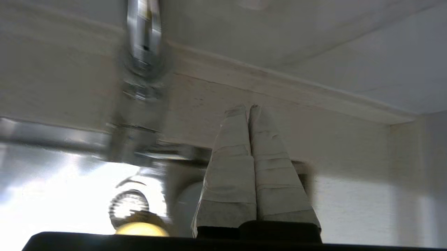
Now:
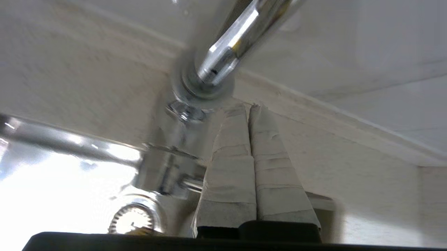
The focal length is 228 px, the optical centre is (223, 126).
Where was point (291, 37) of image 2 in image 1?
[225, 15]
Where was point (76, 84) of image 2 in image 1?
[46, 81]
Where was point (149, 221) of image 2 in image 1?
[145, 205]
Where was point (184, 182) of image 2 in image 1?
[145, 153]
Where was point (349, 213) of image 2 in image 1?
[320, 173]
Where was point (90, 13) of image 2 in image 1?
[46, 14]
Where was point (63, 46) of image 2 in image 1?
[29, 48]
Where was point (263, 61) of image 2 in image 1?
[211, 40]
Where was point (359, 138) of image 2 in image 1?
[323, 103]
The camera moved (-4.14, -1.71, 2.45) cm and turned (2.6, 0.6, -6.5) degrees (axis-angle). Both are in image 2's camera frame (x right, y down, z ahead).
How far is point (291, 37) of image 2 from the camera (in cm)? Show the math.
In image 1: (225, 15)
Lens distortion: small
Without the rotation = (225, 15) rotated by (-2.6, -0.6, 6.5) degrees = (234, 28)
Disparity in x = 234 − 291 = -57 px
Pixels from centre = 234 − 223 = 11 px
Depth = (focal length × move right − pixels from centre × move ahead) / disparity = (228 × (-4.14) − 11 × 2.45) / (-57) = (-943.92 − 26.95) / (-57) = -970.87 / (-57) = 17.0 cm
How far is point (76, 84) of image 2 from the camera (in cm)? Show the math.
In image 1: (46, 81)
Lens distortion: small
Without the rotation = (46, 81) rotated by (-2.6, -0.6, 6.5) degrees = (50, 72)
Disparity in x = 50 − 76 = -26 px
Pixels from centre = 50 − 223 = -173 px
Depth = (focal length × move right − pixels from centre × move ahead) / disparity = (228 × (-4.14) − (-173) × 2.45) / (-26) = (-943.92 − (-423.85)) / (-26) = -520.07 / (-26) = 20.0 cm
